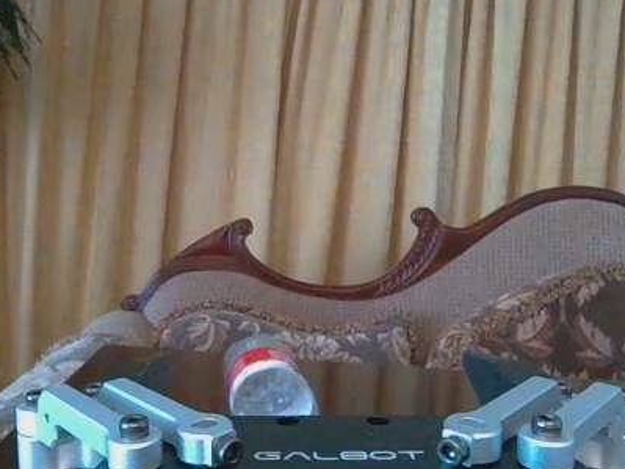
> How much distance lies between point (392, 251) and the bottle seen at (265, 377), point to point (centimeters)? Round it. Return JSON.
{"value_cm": 196}
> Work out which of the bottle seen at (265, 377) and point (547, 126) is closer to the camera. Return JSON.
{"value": "bottle seen at (265, 377)"}
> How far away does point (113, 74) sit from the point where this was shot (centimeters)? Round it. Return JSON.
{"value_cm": 231}
